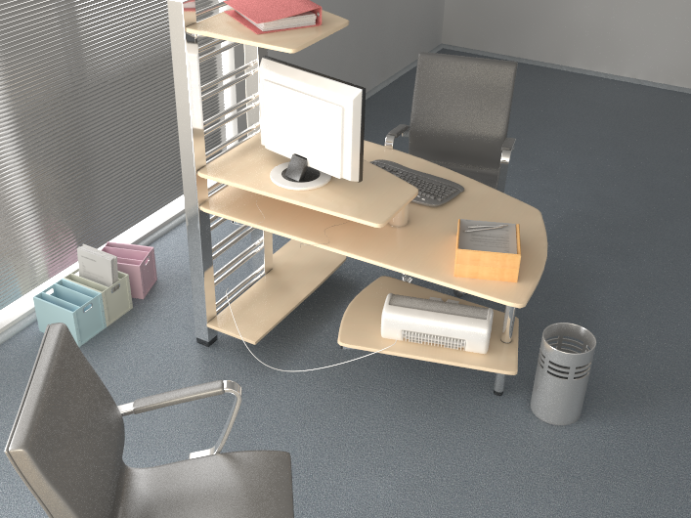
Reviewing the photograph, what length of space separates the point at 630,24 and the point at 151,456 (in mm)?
5284

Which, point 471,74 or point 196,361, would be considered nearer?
point 196,361

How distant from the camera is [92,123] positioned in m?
4.20

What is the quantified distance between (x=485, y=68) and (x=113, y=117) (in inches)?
73.0

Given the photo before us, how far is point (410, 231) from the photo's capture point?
342 cm

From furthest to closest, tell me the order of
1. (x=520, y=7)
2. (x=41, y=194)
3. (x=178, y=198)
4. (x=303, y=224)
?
(x=520, y=7)
(x=178, y=198)
(x=41, y=194)
(x=303, y=224)

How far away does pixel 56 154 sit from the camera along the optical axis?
4043mm

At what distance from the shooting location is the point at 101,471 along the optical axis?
2245 millimetres

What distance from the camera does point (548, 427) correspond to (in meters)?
3.55

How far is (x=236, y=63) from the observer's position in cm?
501

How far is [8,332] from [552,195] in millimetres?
3198

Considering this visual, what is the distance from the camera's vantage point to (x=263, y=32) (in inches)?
123

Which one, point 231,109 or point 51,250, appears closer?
point 231,109

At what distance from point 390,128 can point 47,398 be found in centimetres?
436

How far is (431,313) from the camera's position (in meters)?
3.46

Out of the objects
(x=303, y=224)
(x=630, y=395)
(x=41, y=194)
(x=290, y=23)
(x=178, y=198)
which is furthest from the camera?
(x=178, y=198)

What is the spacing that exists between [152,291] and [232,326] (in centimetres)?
67

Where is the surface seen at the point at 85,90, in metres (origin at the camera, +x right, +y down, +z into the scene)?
(-1.24, -0.80, 4.10)

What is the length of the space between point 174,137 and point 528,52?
3.72m

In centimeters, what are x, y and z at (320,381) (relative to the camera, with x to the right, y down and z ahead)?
(-11, 53, 376)

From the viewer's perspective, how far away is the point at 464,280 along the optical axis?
10.3ft

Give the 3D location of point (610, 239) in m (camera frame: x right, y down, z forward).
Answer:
(1.47, -0.11, 4.86)
